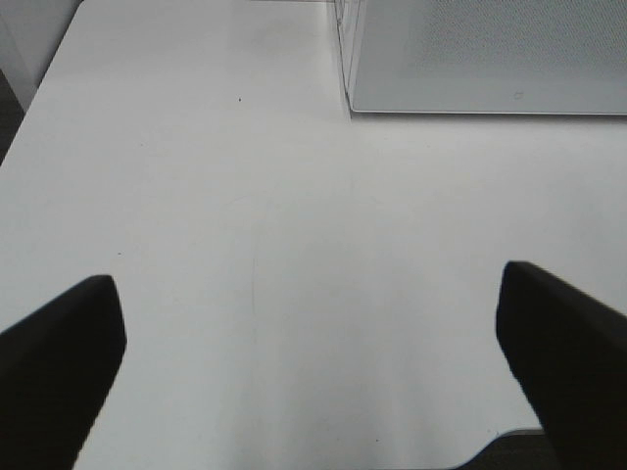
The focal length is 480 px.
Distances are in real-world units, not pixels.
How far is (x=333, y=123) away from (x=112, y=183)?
24.0cm

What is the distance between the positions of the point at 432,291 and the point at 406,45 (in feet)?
0.777

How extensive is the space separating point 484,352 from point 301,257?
6.57 inches

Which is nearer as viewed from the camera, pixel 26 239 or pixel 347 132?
pixel 26 239

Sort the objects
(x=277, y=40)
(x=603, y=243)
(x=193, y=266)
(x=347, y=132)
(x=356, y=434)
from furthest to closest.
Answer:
(x=277, y=40) > (x=347, y=132) > (x=603, y=243) > (x=193, y=266) > (x=356, y=434)

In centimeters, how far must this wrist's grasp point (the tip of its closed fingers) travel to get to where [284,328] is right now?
27.1

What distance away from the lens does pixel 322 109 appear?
556 millimetres

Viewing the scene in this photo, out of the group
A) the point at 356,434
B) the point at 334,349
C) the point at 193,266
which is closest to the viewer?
the point at 356,434

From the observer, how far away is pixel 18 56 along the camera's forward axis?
54.1 centimetres

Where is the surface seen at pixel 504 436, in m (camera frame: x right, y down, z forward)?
(0.134, 0.155, 0.340)

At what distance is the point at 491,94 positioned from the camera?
0.521 metres

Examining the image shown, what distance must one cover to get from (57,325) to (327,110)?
19.15 inches

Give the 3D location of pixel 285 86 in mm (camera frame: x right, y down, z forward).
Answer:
(-31, -152, 579)

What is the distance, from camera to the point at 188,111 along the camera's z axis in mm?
545

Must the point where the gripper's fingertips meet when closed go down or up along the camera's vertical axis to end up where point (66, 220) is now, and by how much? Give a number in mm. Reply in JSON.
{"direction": "up", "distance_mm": 25}

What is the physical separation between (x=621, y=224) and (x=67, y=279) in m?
0.502

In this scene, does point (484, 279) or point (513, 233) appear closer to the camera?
point (484, 279)

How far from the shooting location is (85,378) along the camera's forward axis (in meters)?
0.104

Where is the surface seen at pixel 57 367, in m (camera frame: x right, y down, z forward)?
(-0.049, 0.030, 0.094)

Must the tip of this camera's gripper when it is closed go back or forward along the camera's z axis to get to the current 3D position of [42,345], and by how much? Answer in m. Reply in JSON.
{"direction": "back", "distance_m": 0.032}

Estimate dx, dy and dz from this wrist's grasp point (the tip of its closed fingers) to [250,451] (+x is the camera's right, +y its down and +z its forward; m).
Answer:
(-0.041, 0.129, 0.207)

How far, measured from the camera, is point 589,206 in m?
0.476

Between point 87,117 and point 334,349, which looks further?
point 87,117

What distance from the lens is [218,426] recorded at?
1.107ft

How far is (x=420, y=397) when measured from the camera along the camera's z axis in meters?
0.355

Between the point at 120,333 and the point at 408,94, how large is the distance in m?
0.451

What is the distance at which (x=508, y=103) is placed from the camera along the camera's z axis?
20.91 inches
